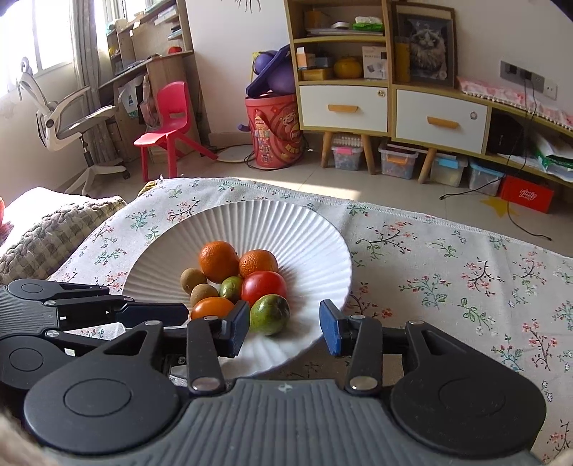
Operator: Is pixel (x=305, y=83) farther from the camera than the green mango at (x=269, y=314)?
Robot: yes
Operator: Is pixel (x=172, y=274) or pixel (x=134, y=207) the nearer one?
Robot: pixel (x=172, y=274)
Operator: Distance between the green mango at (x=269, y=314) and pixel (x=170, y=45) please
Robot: 1992 millimetres
